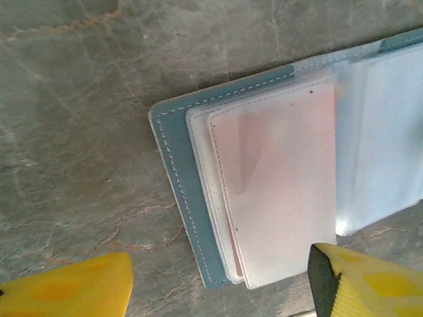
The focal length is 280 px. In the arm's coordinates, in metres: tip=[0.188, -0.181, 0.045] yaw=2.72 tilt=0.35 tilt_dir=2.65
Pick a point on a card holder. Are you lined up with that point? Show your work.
Card holder: at (174, 176)
Where the gripper would land: (195, 204)
Error right in the image ≈ -0.007 m
Error up in the image ≈ 0.014 m
Image right, in the arm's axes = (cos(yaw), sin(yaw)) = (cos(2.72), sin(2.72)) = (-0.912, 0.409)
Image up, in the arm's axes = (-sin(yaw), cos(yaw)) = (-0.409, -0.912)
Move = error right × image right + error up × image up = -0.007 × (-0.912, 0.409) + 0.014 × (-0.409, -0.912) = (0.001, -0.016) m
New position = tip + move = (0.188, -0.181) + (0.001, -0.016) = (0.189, -0.197) m
Length of the move = √(0.001² + (-0.016)²) = 0.016 m
Lined up (within 0.02 m)? 0.016 < 0.02, so yes
